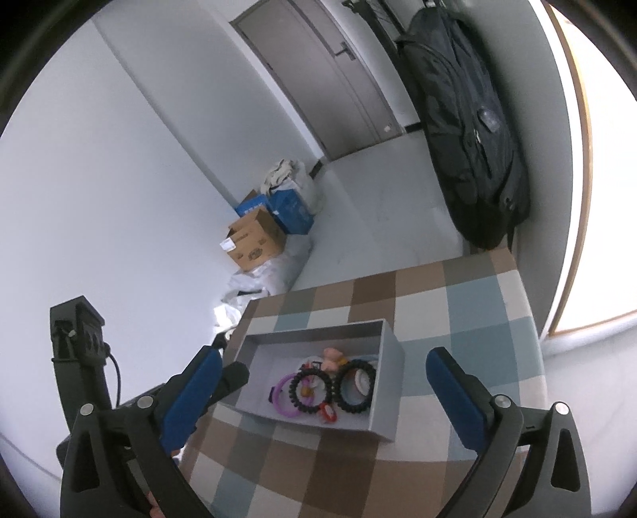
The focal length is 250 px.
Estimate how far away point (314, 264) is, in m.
1.238
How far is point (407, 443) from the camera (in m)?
0.169
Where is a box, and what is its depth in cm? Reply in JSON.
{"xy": [255, 240], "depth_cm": 116.1}
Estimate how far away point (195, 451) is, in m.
0.261
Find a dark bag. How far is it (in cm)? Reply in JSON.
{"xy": [483, 175], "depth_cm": 30.7}
